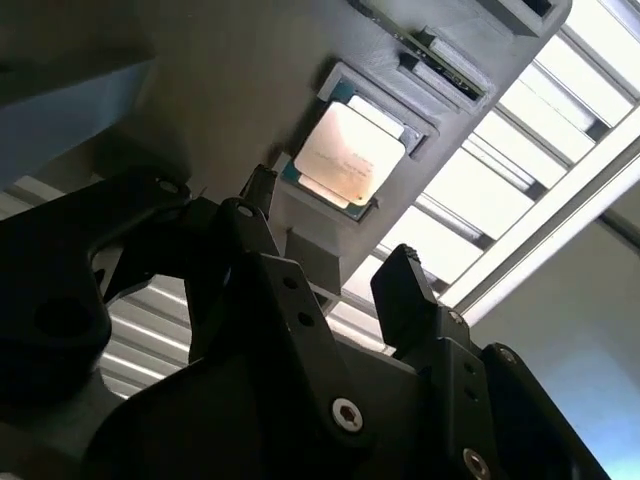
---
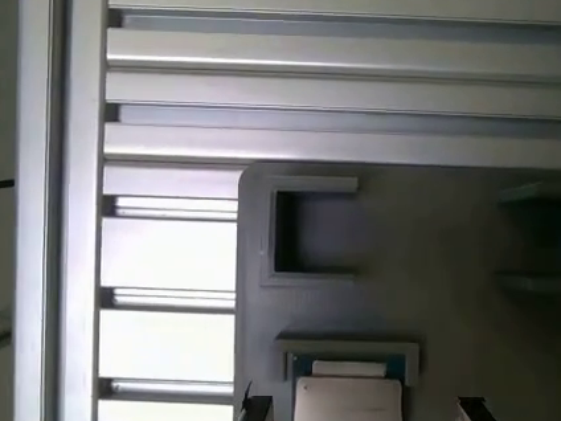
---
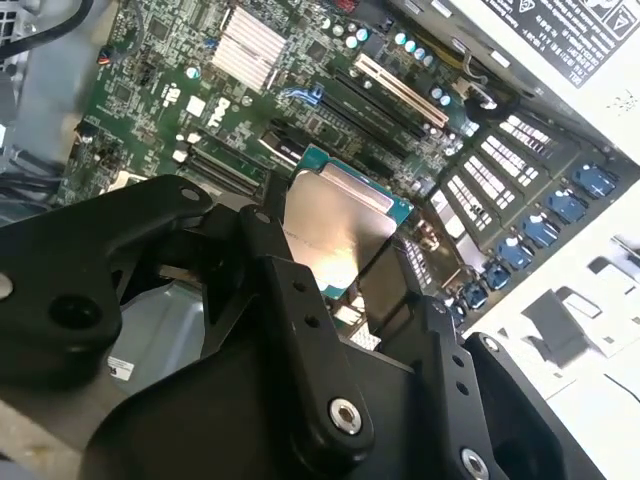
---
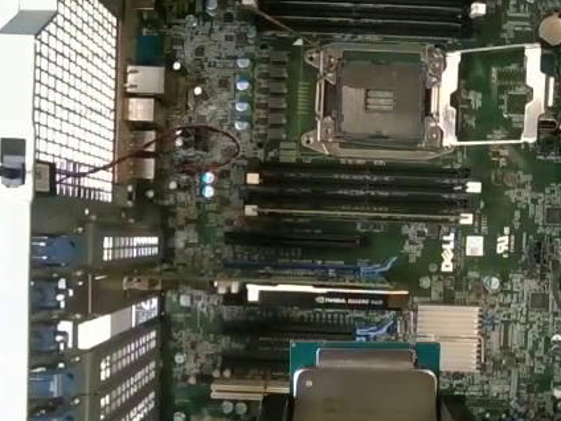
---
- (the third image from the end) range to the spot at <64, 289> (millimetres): 233
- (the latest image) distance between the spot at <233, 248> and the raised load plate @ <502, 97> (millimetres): 209
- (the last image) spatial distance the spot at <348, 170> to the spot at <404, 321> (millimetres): 109
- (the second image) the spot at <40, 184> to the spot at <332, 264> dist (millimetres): 129
